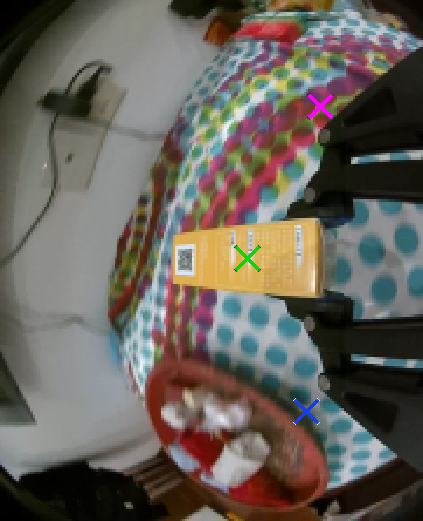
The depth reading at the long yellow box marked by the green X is 0.085 m.
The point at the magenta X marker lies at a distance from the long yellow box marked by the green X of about 0.191 m.
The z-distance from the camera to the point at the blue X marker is 0.148 m.
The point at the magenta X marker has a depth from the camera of 0.142 m.
